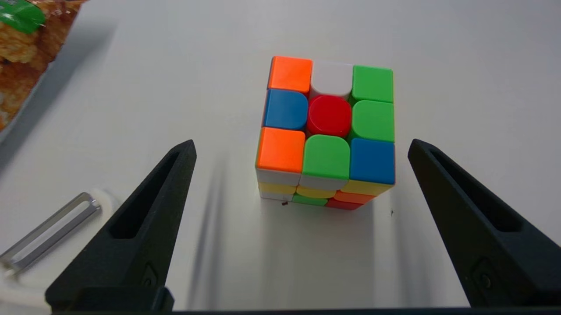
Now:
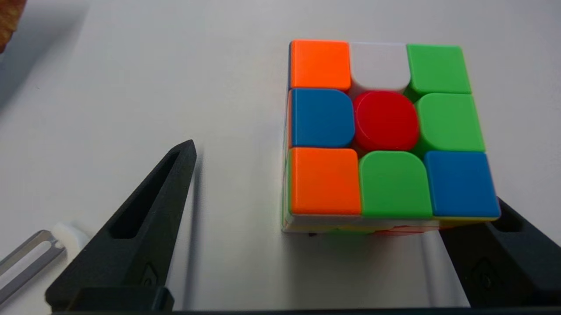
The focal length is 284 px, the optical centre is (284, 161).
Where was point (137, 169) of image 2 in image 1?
[153, 151]
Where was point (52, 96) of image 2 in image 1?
[89, 94]
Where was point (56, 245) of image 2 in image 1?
[93, 204]
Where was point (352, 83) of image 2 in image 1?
[310, 88]
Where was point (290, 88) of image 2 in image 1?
[267, 88]
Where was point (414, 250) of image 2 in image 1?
[364, 217]
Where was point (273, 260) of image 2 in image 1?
[255, 221]
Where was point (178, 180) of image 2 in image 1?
on the gripper
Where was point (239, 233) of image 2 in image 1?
[230, 200]
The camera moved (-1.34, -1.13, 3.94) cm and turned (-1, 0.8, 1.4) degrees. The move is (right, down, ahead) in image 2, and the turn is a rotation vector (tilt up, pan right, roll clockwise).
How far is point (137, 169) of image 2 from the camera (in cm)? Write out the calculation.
In image 1: (153, 151)
Lens distortion: small
Corrected for the turn = (153, 151) rotated by (1, -0.8, -1.4) degrees = (148, 149)
Shift in y = 149 − 169 = -20 px
Pixels from centre = 149 − 161 = -12 px
Depth = (focal length × move down − pixels from centre × move ahead) ÷ shift = (284 × (-1.13) − (-12) × 3.94) ÷ (-20) = (-320.92 − (-47.28)) ÷ (-20) = -273.64 ÷ (-20) = 13.7 cm
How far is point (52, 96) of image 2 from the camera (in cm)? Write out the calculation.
In image 1: (89, 94)
Lens distortion: small
Corrected for the turn = (89, 94) rotated by (1, -0.8, -1.4) degrees = (81, 93)
Shift in x = 81 − 52 = 29 px
Pixels from centre = 81 − 284 = -203 px
Depth = (focal length × move right − pixels from centre × move ahead) ÷ shift = (284 × (-1.34) − (-203) × 3.94) ÷ 29 = (-380.56 − (-799.82)) ÷ 29 = 419.26 ÷ 29 = 14.5 cm
